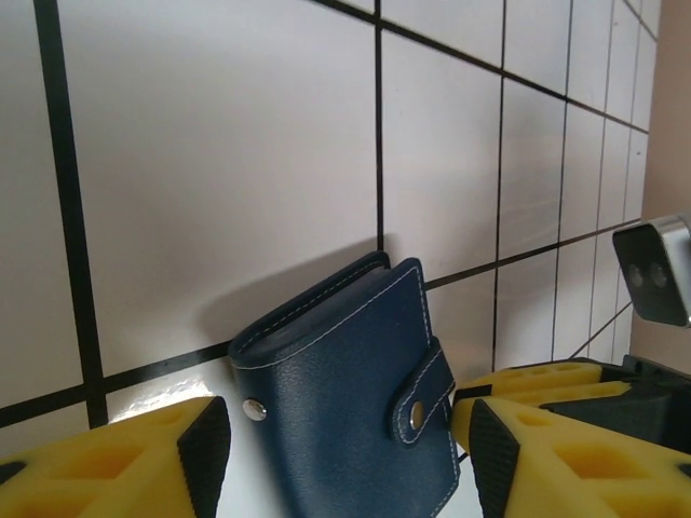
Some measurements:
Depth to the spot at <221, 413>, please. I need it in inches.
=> 3.6 in.
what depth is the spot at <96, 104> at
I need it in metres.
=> 0.089 m.
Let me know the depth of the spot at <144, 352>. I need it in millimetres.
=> 101 mm.
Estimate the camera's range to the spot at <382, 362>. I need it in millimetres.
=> 139 mm.
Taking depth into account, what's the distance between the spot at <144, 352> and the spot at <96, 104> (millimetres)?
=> 56 mm.
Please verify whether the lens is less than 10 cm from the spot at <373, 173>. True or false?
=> False.
